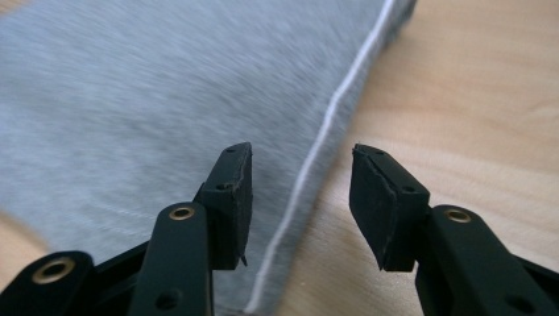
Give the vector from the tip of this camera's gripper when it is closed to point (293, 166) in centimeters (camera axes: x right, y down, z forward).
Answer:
(-0.3, -0.3, 0.5)

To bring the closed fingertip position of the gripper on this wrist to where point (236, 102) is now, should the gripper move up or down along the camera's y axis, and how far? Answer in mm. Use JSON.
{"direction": "up", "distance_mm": 34}

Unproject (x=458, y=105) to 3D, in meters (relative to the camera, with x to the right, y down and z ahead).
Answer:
(0.089, -0.026, 0.142)

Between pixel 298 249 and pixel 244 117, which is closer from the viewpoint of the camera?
pixel 298 249

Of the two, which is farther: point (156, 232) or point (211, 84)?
point (211, 84)

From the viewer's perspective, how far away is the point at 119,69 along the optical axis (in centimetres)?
16.7

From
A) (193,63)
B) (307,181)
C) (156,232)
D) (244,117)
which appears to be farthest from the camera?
(193,63)

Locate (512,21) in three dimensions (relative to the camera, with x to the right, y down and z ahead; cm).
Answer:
(13.6, -8.0, 16.6)

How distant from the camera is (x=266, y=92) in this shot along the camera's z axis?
0.142 metres

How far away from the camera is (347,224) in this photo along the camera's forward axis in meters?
0.119

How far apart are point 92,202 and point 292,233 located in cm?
8.7

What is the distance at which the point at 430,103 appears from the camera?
144 millimetres

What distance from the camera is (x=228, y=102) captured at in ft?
0.472

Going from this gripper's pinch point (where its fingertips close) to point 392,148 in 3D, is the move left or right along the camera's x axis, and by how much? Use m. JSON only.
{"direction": "right", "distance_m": 0.044}

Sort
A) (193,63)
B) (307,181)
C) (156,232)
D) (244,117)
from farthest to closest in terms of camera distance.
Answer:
1. (193,63)
2. (244,117)
3. (307,181)
4. (156,232)

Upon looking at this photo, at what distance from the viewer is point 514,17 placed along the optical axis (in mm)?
168

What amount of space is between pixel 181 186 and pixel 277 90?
6.5cm

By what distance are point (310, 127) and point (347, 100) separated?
23 millimetres

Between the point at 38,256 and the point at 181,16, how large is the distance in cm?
14.8

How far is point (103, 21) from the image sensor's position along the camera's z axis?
0.183 m

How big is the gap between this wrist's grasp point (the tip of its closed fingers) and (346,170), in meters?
0.021

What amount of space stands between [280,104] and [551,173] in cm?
12.0

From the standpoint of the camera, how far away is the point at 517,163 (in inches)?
4.87

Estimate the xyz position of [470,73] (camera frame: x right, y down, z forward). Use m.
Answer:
(0.102, -0.045, 0.151)

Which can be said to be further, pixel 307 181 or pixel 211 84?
pixel 211 84

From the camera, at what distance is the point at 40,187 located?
13.3 centimetres

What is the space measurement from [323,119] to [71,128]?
133 mm
